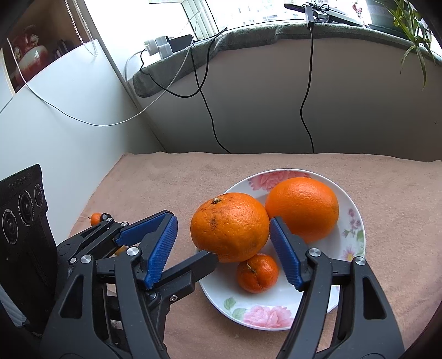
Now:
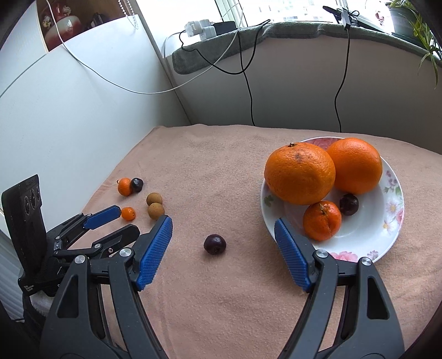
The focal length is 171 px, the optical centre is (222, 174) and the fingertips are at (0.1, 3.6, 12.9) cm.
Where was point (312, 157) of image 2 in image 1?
[229, 222]
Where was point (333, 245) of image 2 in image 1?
[269, 299]
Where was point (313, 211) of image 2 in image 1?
[244, 268]
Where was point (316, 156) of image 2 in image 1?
[236, 219]
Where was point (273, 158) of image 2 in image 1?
[193, 220]
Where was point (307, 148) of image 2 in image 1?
[228, 208]
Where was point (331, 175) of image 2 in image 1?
[256, 237]
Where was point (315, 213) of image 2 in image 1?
[245, 270]
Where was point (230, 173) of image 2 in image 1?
[180, 212]
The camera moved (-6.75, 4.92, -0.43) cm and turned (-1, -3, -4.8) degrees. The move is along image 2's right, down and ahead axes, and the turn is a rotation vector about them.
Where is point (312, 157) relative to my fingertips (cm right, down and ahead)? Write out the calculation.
Same point in image 1: (229, 222)
Lens distortion: too large to triangulate
Depth ≈ 13.0 cm
Right of the camera ≈ 7.7 cm
Down from the camera ≈ -1.5 cm
From the fingertips = (right, down, depth) - fingertips = (7.7, -1.5, 13.0) - (0.1, 3.6, 12.9) = (7.6, -5.1, 0.1) cm
If I closed now, would that point be between the fingertips? no
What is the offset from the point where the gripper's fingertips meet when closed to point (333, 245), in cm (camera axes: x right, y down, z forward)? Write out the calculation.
Same point in image 1: (269, 299)
Lens distortion: too large to triangulate
Depth ≈ 13.1 cm
Right of the camera ≈ 11.0 cm
Down from the camera ≈ 7.0 cm
From the fingertips = (right, down, depth) - fingertips = (11.0, 7.0, 13.1) - (0.1, 3.6, 12.9) = (10.9, 3.4, 0.2) cm
If I closed now, would that point be between the fingertips? no
